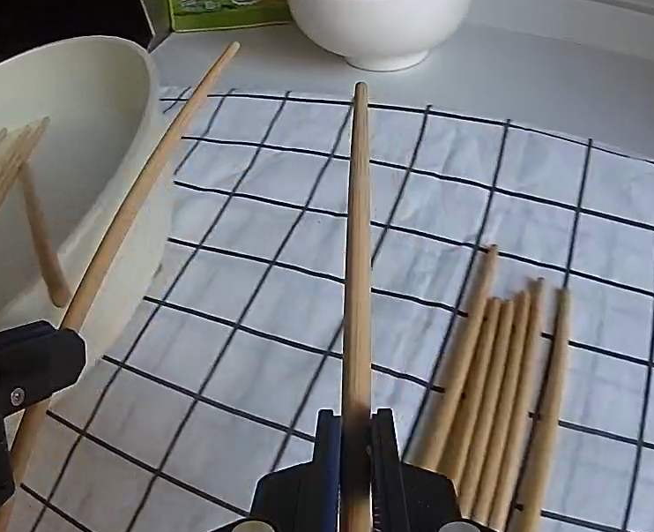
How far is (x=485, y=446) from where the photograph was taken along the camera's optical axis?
19.5cm

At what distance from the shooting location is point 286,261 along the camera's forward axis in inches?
10.71

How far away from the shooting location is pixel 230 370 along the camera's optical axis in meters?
0.238

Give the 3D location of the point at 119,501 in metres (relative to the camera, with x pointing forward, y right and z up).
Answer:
(0.205, -0.090, -0.099)

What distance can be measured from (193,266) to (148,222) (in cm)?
4.3

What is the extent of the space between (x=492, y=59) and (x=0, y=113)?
380 mm

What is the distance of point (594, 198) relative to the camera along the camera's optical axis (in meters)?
0.257

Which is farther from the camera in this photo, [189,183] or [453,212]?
[189,183]

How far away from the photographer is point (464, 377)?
21.6 cm

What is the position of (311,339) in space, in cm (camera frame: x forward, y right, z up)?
(24.2, -0.7, -3.3)

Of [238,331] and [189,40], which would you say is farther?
[189,40]

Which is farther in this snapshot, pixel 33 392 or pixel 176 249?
pixel 176 249

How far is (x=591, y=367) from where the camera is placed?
21.2 centimetres

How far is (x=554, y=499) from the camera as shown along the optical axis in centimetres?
18.1

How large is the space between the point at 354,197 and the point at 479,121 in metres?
0.159

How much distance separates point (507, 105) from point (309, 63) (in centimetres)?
15.6

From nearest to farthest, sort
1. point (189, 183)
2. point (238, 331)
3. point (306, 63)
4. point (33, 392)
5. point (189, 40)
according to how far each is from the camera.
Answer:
point (33, 392) → point (238, 331) → point (189, 183) → point (306, 63) → point (189, 40)

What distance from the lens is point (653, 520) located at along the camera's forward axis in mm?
166

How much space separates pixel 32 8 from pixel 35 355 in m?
0.506

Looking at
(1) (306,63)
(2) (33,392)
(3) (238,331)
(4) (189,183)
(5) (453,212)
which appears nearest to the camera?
(2) (33,392)

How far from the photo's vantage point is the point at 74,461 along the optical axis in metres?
0.219

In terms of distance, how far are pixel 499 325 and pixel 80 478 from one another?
0.658ft

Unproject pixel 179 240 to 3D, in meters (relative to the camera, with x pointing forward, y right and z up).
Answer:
(0.296, -0.083, 0.015)
